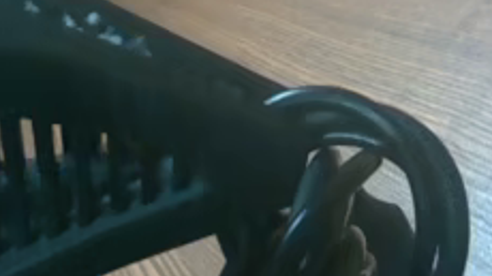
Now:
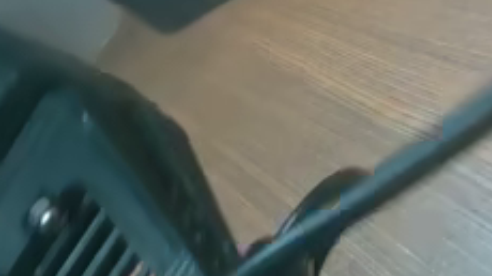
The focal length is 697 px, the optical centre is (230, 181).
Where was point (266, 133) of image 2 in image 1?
hidden
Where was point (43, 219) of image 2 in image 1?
moved
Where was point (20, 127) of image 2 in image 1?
moved
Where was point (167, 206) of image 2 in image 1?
moved
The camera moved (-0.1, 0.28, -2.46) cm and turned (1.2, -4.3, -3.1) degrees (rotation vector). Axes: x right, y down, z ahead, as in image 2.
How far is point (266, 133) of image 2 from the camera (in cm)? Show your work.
Match in image 1: hidden, so can't triangulate
Depth ~ 48.6 cm
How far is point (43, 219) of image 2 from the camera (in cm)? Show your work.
Match in image 1: it moved, so can't triangulate
Depth ~ 14.7 cm
